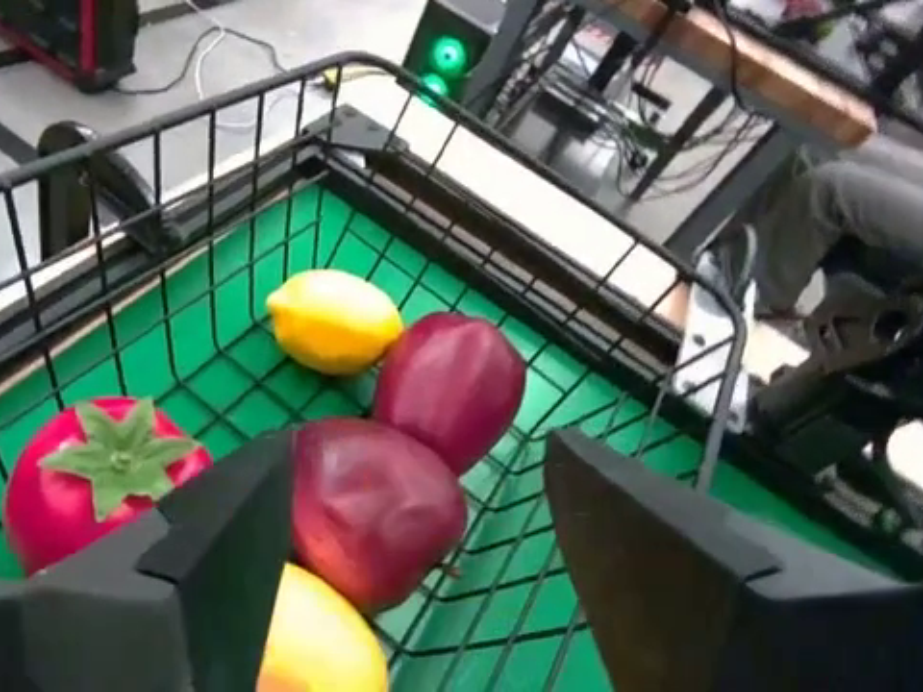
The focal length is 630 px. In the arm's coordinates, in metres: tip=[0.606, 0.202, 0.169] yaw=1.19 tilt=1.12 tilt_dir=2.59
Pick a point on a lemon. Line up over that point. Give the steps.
Lemon: at (335, 320)
Where the gripper would land: (292, 650)
Error right in the image ≈ 0.010 m
Error up in the image ≈ 0.155 m
Image right, in the arm's axes = (cos(yaw), sin(yaw)) = (cos(1.19), sin(1.19)) = (0.372, 0.928)
Image up, in the arm's axes = (-sin(yaw), cos(yaw)) = (-0.928, 0.372)
Move = error right × image right + error up × image up = 0.010 × (0.372, 0.928) + 0.155 × (-0.928, 0.372) = (-0.140, 0.067) m
New position = tip + move = (0.606, 0.202) + (-0.140, 0.067) = (0.466, 0.269) m
Length of the move = √((-0.140)² + 0.067²) = 0.155 m
Lined up before the move (within 0.02 m)? 0.155 ≥ 0.02, so no
